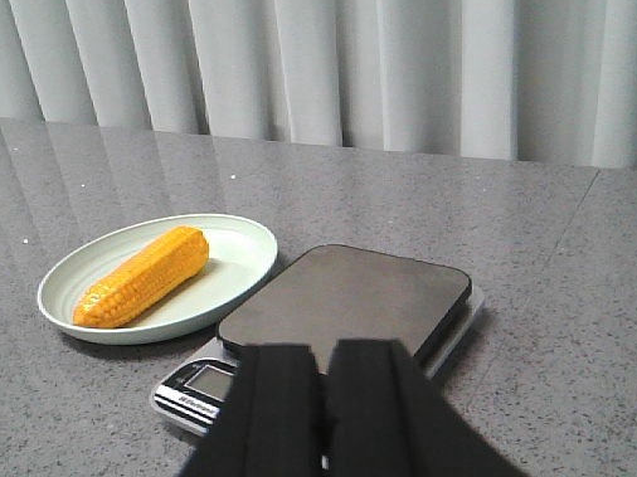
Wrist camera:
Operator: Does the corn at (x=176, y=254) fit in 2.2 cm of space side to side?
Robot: no
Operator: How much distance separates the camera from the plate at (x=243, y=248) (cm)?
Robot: 57.6
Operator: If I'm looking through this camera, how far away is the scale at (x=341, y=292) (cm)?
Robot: 44.3
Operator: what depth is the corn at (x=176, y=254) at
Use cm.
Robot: 52.7
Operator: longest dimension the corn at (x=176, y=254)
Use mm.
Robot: 129
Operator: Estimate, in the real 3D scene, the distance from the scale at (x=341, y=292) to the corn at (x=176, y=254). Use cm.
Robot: 16.1
